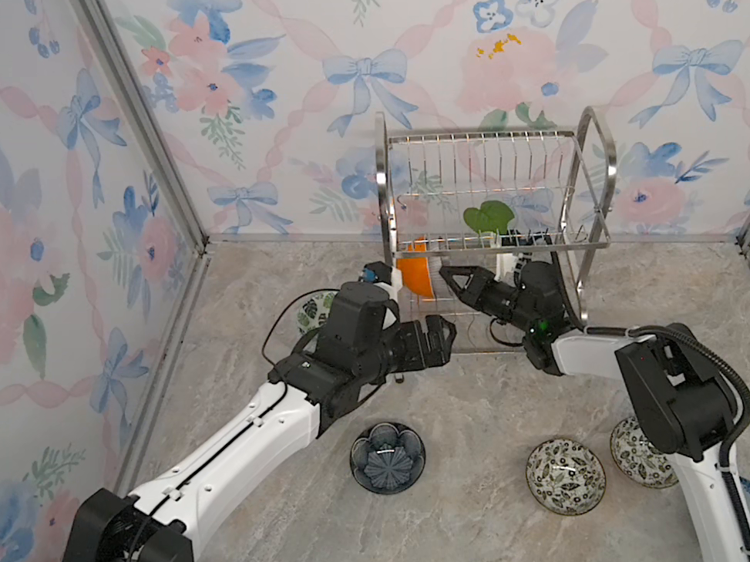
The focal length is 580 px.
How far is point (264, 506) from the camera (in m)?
0.87
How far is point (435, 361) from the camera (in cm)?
74.7
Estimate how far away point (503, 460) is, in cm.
92.1
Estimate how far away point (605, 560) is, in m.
0.83
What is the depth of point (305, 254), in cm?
120.4
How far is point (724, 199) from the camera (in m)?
1.20
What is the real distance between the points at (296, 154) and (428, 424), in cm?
57.0
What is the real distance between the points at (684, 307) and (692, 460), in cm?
55.6
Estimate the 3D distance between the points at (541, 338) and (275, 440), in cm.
46.5
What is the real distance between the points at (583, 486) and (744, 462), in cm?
27.2
